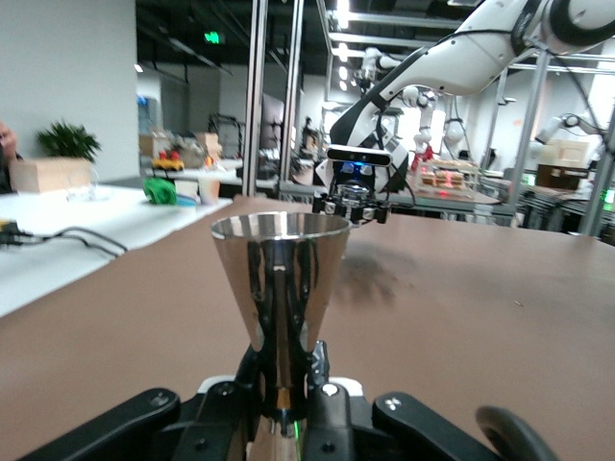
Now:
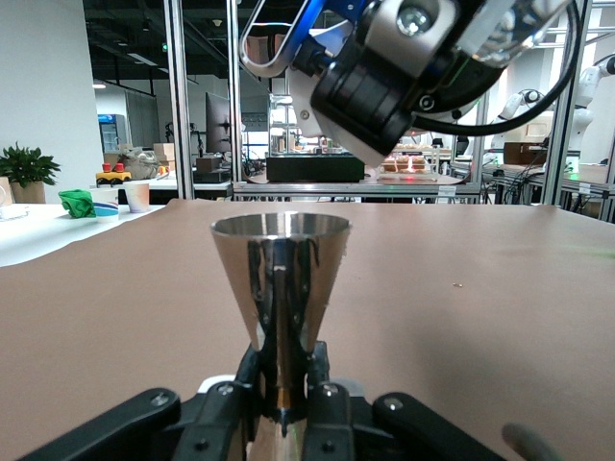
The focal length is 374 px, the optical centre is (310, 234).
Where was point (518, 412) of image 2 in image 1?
[594, 406]
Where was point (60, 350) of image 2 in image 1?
[227, 323]
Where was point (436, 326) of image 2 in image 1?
[513, 336]
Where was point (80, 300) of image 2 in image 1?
[215, 284]
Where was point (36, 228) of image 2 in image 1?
[129, 212]
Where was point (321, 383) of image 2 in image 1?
on the gripper
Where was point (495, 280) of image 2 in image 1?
[552, 303]
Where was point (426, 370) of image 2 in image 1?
[515, 368]
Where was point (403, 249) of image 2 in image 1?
[463, 266]
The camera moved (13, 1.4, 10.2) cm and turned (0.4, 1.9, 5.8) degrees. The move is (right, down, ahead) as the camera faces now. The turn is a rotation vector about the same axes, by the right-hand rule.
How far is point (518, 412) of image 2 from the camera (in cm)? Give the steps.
Same point in image 1: (594, 406)
Lens distortion: small
Without the rotation = (594, 406) rotated by (-0.4, -1.9, -5.8) degrees = (591, 376)
Shift in x = 591 - 518 = 73 px
Pixels from centre = 591 - 310 = 281 px
Depth = (focal length * move right - pixels from centre * move ahead) / shift = (374 * 13 - 281 * 10.2) / 73 = (4862 - 2866.2) / 73 = 1995.8 / 73 = 27.3 cm
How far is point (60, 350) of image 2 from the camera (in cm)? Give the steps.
Same point in image 1: (227, 323)
Lens distortion: small
Without the rotation = (227, 323) rotated by (-0.4, -1.9, -5.8) degrees = (223, 335)
Shift in x = 223 - 60 = 163 px
Pixels from centre = 223 - 310 = -87 px
Depth = (focal length * move right - pixels from centre * move ahead) / shift = (374 * 13 - (-87) * 10.2) / 163 = (4862 - (-887.4)) / 163 = 5749.4 / 163 = 35.3 cm
